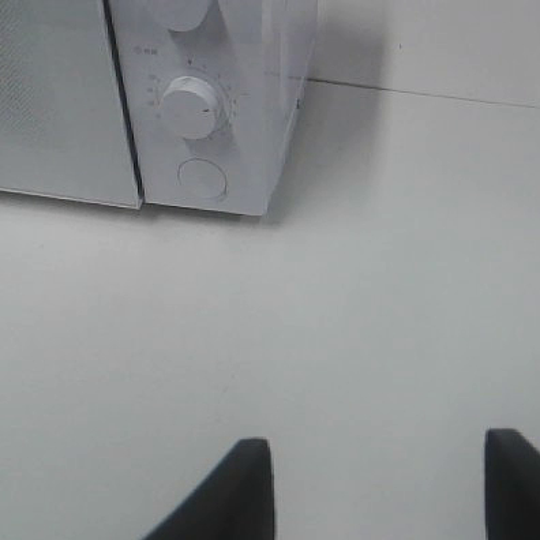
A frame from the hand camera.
Operator: Which side edge of the image is the microwave near (x=123, y=102) not close to, left or right?
Robot: Right.
Operator: Taking min over x of the image's centre point and the microwave near (x=123, y=102), which would be picked, the centre or the object?
Robot: The object.
Operator: If the robot's leftward approach in the camera view was meant to end in line with the white dial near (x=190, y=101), which error did it make, overshot or stopped short?
Robot: Stopped short.
